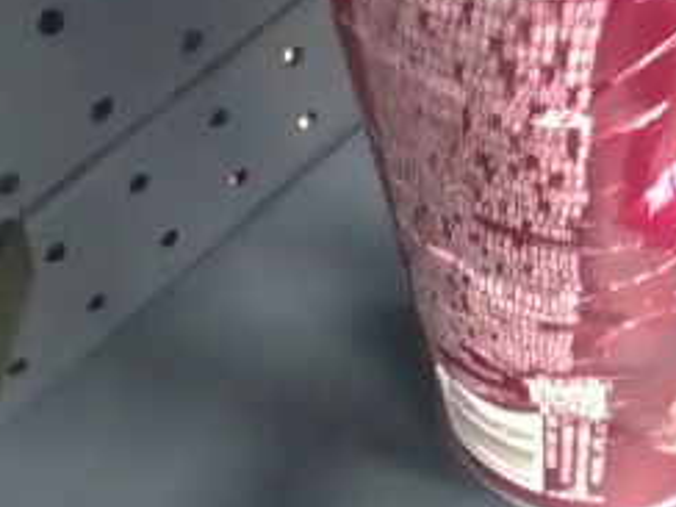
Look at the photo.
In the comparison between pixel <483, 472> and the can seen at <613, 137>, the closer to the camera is the can seen at <613, 137>.
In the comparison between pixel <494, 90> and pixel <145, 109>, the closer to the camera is pixel <494, 90>.
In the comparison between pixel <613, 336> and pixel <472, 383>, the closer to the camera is pixel <613, 336>.
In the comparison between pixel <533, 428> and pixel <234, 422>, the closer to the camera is pixel <533, 428>.
